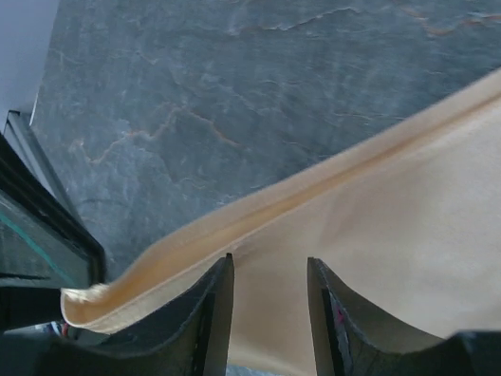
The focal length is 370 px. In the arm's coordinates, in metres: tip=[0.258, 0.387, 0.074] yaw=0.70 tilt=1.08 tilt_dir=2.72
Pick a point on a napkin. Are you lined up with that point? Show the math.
Napkin: pixel (429, 234)
Where the gripper would land if lowered straight down: (340, 259)
Error right in the image ≈ 0.046 m
Error up in the image ≈ 0.012 m
Image right, in the arm's axes = (cos(yaw), sin(yaw)) = (cos(0.70), sin(0.70)) = (0.765, 0.644)
Image up, in the arm's axes = (-sin(yaw), cos(yaw)) = (-0.644, 0.765)
Move = error right × image right + error up × image up = 0.046 × (0.765, 0.644) + 0.012 × (-0.644, 0.765) = (0.027, 0.039) m
Target = tip + move = (0.258, 0.387) + (0.027, 0.039) = (0.285, 0.426) m
Distance to move = √(0.027² + 0.039²) = 0.047 m
Lined up (within 0.02 m)? 0.047 ≥ 0.02, so no
